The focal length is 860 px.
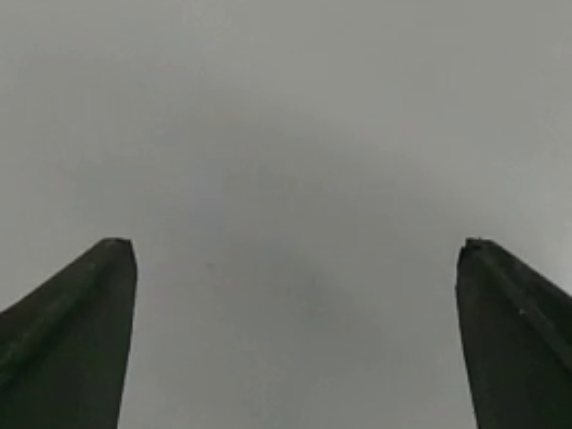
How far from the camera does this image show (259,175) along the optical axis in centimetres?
37.4

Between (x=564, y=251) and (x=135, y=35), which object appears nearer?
(x=564, y=251)

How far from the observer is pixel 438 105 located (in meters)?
0.359

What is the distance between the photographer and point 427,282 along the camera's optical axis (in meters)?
0.353

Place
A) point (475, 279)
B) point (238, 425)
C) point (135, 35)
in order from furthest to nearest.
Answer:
1. point (135, 35)
2. point (238, 425)
3. point (475, 279)

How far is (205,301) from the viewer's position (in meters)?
0.374

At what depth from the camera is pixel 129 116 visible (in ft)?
1.287

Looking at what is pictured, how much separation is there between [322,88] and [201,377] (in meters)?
0.134

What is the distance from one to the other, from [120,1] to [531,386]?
33.6 cm

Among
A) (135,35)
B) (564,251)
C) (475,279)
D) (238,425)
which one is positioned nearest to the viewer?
(475,279)

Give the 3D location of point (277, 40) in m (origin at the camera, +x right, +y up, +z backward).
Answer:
(-0.004, 0.078, -0.379)

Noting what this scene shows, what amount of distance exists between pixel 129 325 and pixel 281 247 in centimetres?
21.7

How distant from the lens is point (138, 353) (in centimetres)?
37.9

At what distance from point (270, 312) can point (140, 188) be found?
8.2 centimetres

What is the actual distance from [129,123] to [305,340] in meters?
0.127

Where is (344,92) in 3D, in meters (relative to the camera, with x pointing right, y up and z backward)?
(0.026, 0.053, -0.369)

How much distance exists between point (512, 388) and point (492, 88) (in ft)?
0.845

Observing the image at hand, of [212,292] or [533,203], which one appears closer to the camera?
[533,203]

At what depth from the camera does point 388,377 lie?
0.353 meters

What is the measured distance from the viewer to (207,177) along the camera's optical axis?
380mm

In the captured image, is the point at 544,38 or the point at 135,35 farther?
the point at 135,35

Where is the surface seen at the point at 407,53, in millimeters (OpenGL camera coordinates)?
(53, 70, -364)

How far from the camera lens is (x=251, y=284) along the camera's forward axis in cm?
37.0
